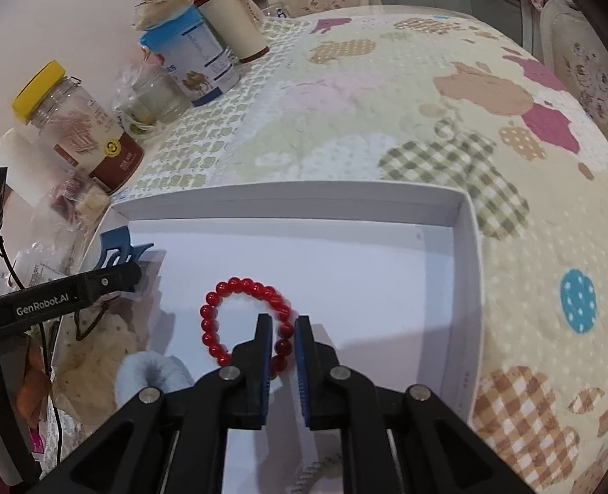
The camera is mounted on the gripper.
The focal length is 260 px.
> distance from camera to the spot at pixel column 285, row 108?
1: 18.6 inches
2: 10.3 inches
2
> So which is further, the spot at pixel column 209, row 431 or the spot at pixel column 379, row 370?
1: the spot at pixel column 209, row 431
2: the spot at pixel column 379, row 370
2
> How far away does the spot at pixel column 285, row 420 sit from the point where this was shot?
1: 4.5 inches
2: 7.2 inches
1
> Give me the depth of the spot at pixel column 123, row 355.
1: 5.8 inches
2: 8.4 inches
1
> What's the distance from my viewpoint to the spot at pixel column 252, row 204?
1: 3.4 inches
2: 7.0 inches
2
> how far is it the spot at pixel column 252, row 204 to the spot at pixel column 285, row 108
1: 12.3 inches
2: 6.0 inches
2
